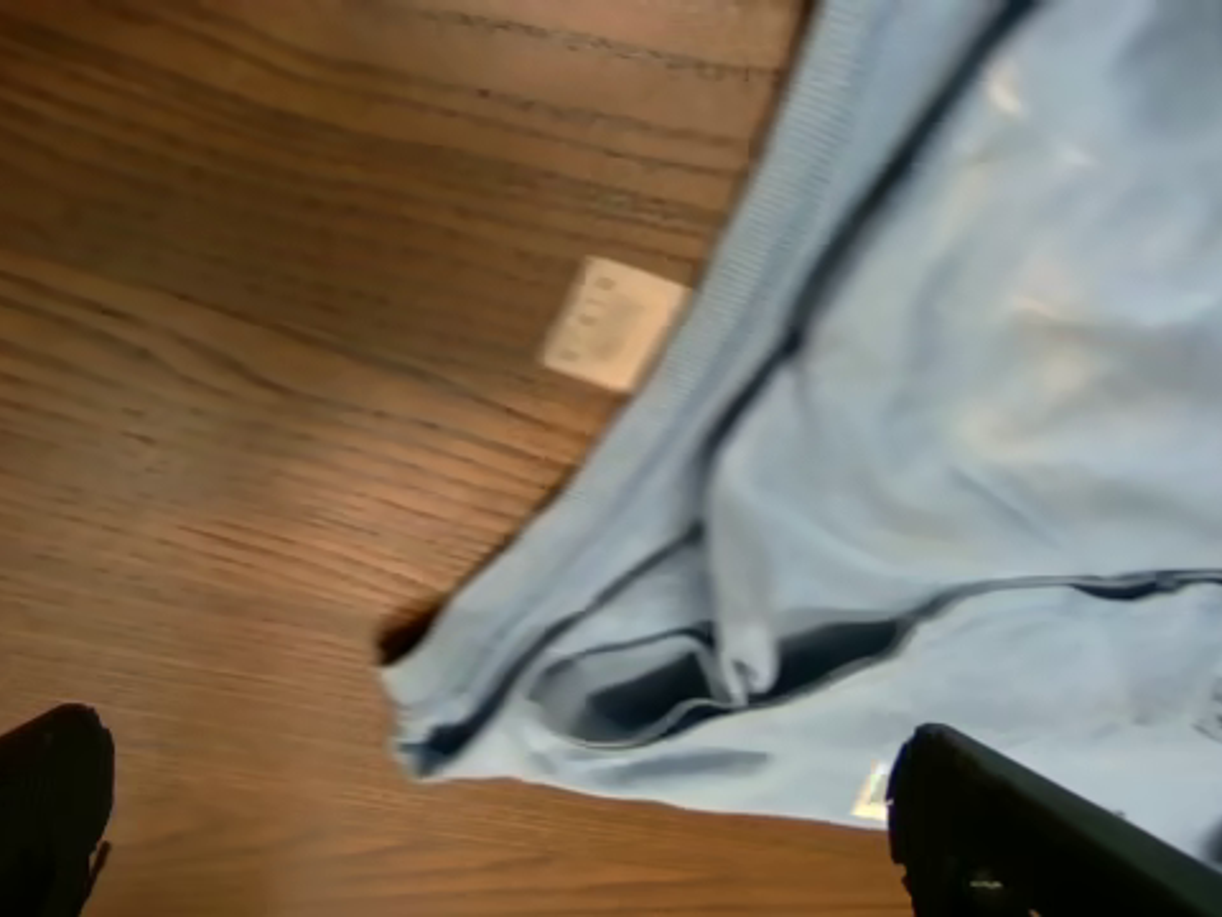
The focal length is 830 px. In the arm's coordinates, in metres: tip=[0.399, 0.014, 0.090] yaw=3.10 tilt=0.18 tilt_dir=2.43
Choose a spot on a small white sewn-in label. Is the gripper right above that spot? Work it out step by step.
Small white sewn-in label: at (625, 304)
Where the gripper would land: (440, 371)
Gap right in the picture ≈ 0.040 m
Gap up in the picture ≈ 0.013 m
Picture right, in the arm's axes = (cos(yaw), sin(yaw)) = (cos(3.10), sin(3.10)) = (-0.999, 0.042)
Picture up, in the arm's axes = (-sin(yaw), cos(yaw)) = (-0.042, -0.999)
Move = gap right × picture right + gap up × picture up = 0.040 × (-0.999, 0.042) + 0.013 × (-0.042, -0.999) = (-0.041, -0.011) m
Target = tip + move = (0.399, 0.014) + (-0.041, -0.011) = (0.358, 0.003) m
Length of the move = √((-0.041)² + (-0.011)²) = 0.042 m
Lined up (within 0.02 m)? 0.042 ≥ 0.02, so no
